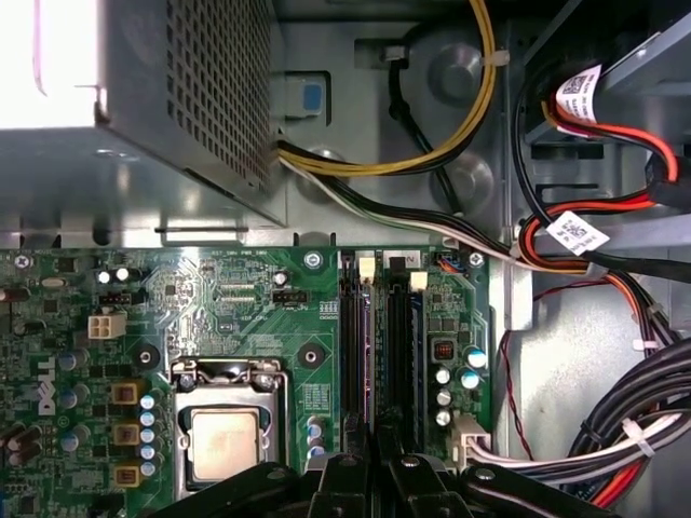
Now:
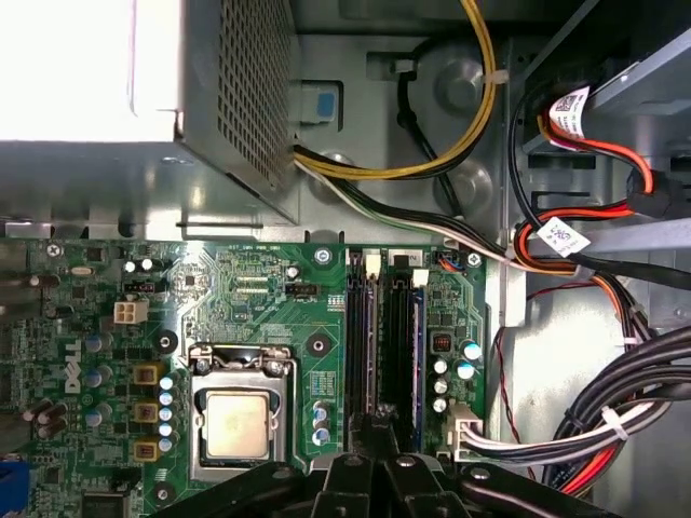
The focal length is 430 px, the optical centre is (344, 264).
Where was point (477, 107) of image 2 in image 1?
[476, 93]
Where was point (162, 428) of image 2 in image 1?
[144, 451]
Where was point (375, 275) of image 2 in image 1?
[369, 279]
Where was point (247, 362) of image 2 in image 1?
[234, 376]
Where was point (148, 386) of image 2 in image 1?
[128, 406]
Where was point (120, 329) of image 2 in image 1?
[96, 345]
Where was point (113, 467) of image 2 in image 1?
[93, 494]
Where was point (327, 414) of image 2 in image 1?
[322, 431]
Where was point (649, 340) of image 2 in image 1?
[672, 344]
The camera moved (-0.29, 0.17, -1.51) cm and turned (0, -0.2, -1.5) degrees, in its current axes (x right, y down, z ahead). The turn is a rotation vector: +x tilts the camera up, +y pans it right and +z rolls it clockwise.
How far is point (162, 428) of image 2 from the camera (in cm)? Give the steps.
Same point in image 1: (144, 451)
Lens distortion: small
Corrected for the turn = (144, 451) rotated by (0, 0.2, 1.5) degrees = (141, 445)
Parallax in x = 141 − 162 = -21 px
Pixels from centre = 141 − 344 = -203 px
Depth = (focal length × move right − pixels from centre × move ahead) / parallax = (430 × (-0.29) − (-203) × (-1.51)) / (-21) = (-124.7 − 306.53) / (-21) = -431.23 / (-21) = 20.5 cm
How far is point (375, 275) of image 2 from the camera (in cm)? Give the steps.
Same point in image 1: (369, 279)
Lens distortion: small
Corrected for the turn = (369, 279) rotated by (0, 0.2, 1.5) degrees = (370, 280)
Parallax in x = 370 − 375 = -5 px, too small to triangulate
Depth by eye ≈ 19.5 cm
